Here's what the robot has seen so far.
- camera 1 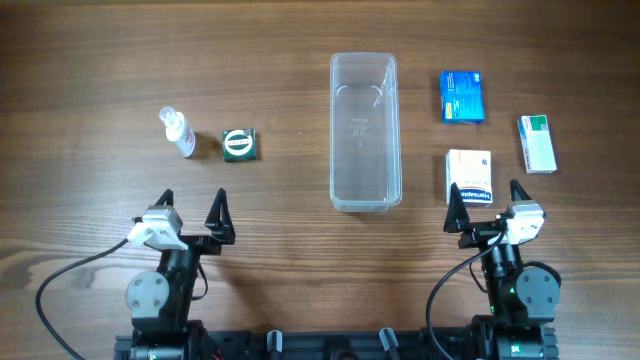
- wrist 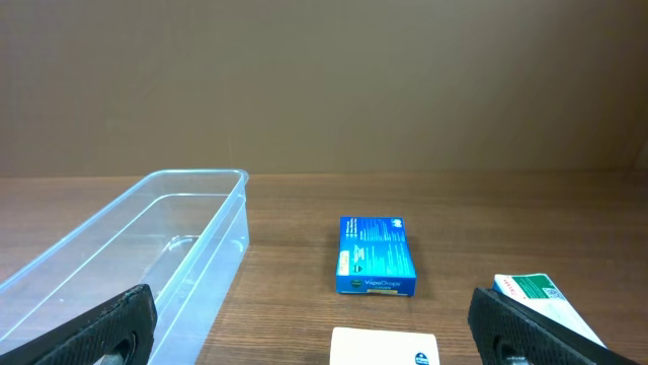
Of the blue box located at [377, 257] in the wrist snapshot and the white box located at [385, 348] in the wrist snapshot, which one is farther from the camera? the blue box
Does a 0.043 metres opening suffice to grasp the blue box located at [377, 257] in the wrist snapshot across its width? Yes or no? no
